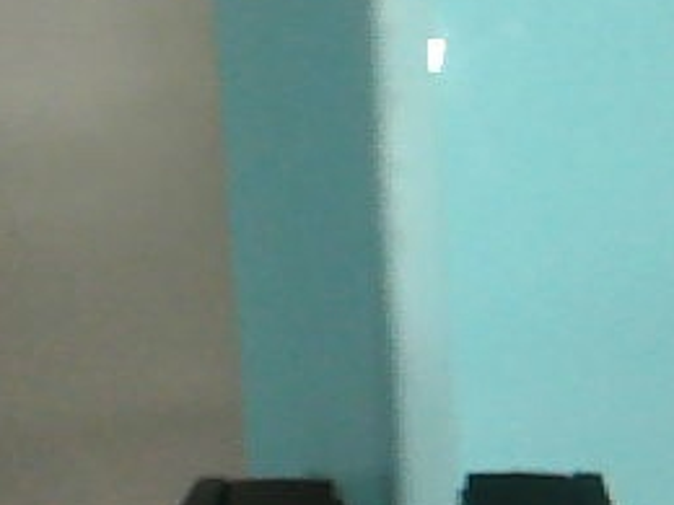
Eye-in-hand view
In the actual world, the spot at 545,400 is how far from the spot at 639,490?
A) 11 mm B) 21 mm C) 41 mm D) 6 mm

B

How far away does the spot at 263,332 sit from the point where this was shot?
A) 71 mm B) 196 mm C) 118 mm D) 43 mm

B

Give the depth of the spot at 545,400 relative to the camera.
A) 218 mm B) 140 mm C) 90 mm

A

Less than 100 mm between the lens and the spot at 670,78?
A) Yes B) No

B

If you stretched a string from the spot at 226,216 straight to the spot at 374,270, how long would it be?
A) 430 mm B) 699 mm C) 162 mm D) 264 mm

C

